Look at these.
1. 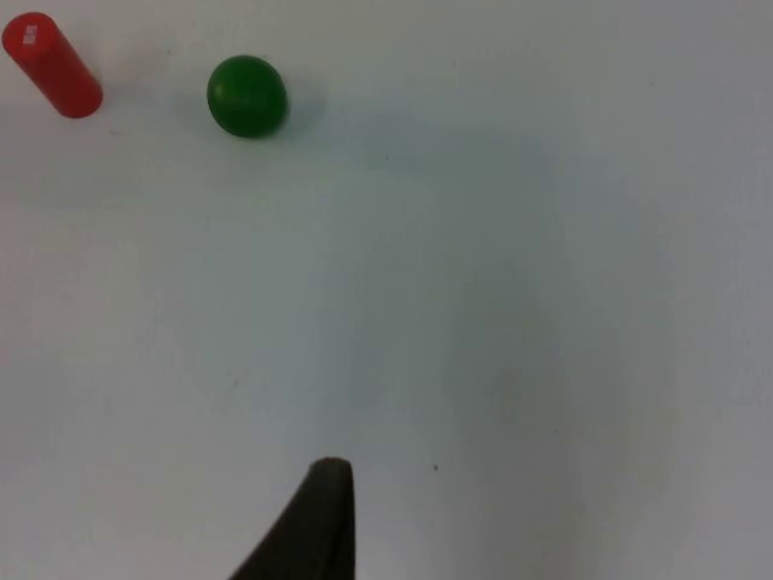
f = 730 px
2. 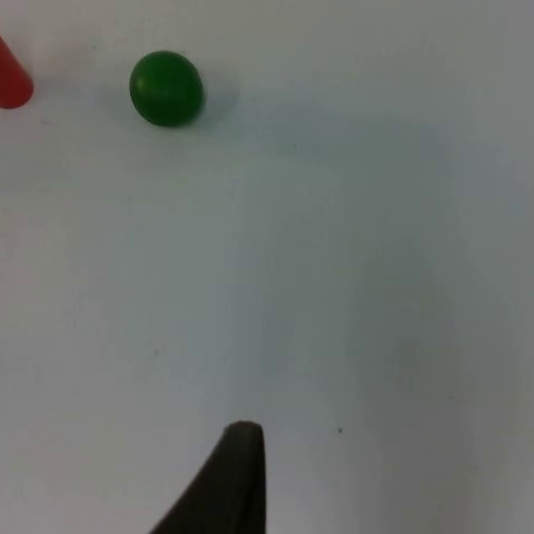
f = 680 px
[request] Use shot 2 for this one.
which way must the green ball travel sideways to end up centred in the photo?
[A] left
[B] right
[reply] [B] right
